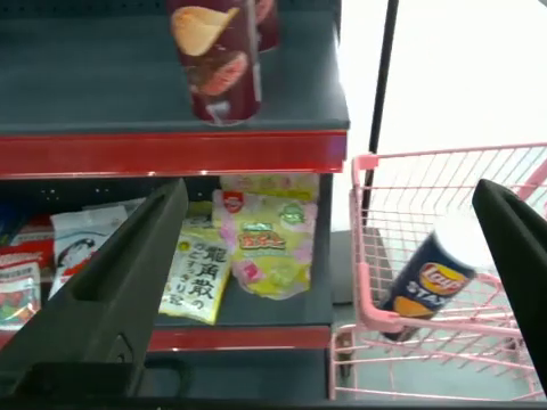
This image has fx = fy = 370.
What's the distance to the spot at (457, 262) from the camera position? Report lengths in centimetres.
About 37 centimetres.
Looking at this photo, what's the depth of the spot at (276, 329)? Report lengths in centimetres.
About 65 centimetres.
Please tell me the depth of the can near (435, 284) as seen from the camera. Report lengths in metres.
About 0.40 metres.
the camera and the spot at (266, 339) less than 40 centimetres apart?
Nope.
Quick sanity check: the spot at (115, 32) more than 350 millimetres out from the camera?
Yep.
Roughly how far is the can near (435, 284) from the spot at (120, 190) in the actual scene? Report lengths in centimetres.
About 67 centimetres.
